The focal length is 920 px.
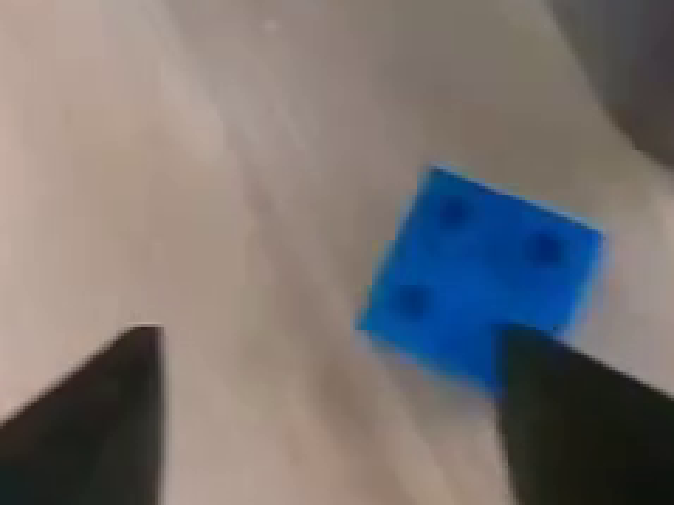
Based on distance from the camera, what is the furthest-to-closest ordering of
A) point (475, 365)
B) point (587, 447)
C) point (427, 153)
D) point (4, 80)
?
point (4, 80), point (427, 153), point (475, 365), point (587, 447)

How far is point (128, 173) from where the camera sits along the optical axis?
7.92 inches

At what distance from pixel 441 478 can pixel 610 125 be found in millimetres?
76

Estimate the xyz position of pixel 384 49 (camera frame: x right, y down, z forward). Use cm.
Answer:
(1.0, -4.4, 19.8)

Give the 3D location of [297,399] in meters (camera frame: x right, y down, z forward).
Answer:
(-0.008, 0.029, 0.183)

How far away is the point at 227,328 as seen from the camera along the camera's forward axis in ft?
0.620

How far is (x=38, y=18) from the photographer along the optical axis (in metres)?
0.215

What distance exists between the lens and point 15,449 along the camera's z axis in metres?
0.072

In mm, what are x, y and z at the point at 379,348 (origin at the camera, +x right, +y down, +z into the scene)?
(8, 19, 183)

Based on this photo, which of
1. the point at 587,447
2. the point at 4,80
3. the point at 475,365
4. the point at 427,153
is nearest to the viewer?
the point at 587,447

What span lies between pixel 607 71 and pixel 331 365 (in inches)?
3.06

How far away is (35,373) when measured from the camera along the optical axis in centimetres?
19.4

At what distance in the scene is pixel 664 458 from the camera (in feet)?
0.245

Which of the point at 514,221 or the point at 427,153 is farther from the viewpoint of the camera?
the point at 427,153

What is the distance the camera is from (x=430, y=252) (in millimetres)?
167

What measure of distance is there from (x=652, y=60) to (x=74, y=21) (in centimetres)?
13.1

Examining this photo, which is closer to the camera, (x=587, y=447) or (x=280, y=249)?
(x=587, y=447)

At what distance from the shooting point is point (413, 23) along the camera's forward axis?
0.198 meters

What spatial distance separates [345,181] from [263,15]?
0.045m

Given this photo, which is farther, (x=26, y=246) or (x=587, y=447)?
(x=26, y=246)

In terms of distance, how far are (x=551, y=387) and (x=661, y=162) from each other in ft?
0.341

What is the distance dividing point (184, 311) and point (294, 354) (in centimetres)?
2.5

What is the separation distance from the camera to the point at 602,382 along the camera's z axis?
0.092 metres
